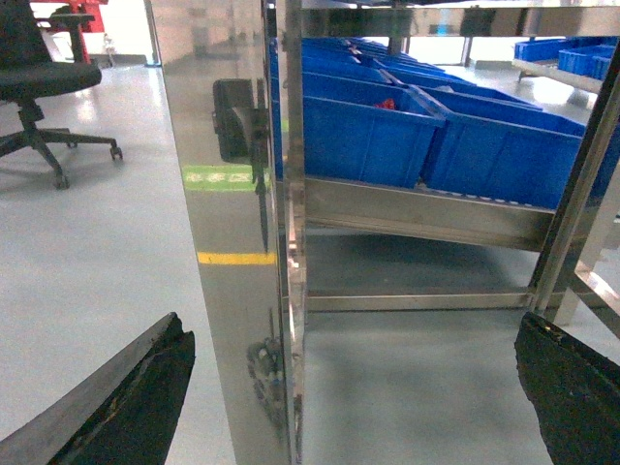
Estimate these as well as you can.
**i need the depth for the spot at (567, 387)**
~3.2 inches.

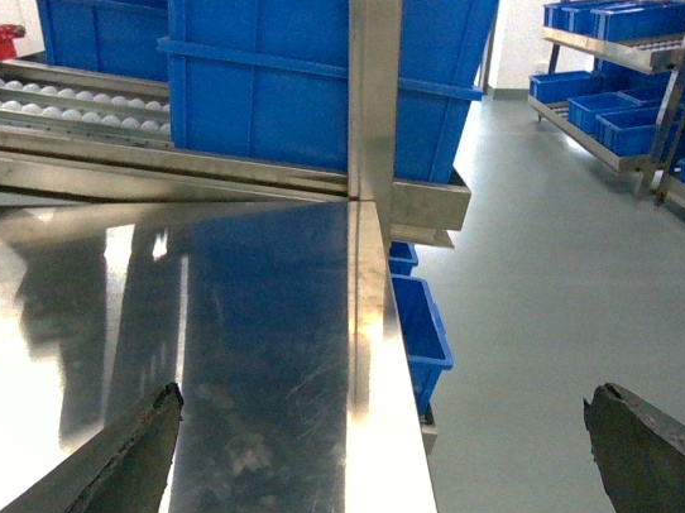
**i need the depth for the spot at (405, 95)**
~30.1 inches.

